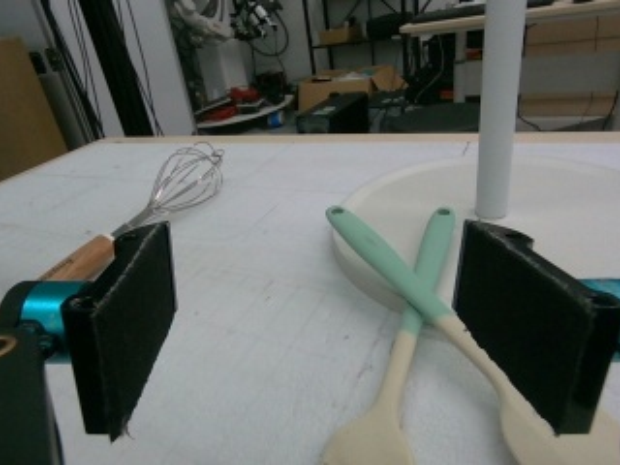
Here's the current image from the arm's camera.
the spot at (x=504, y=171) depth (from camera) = 0.267 m
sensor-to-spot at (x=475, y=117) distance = 1.177 m
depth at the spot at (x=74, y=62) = 1.369 m
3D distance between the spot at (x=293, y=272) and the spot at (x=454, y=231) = 0.103 m
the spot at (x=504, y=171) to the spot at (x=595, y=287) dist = 0.208 m
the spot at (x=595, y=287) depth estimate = 0.077 m
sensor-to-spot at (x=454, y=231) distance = 0.270 m
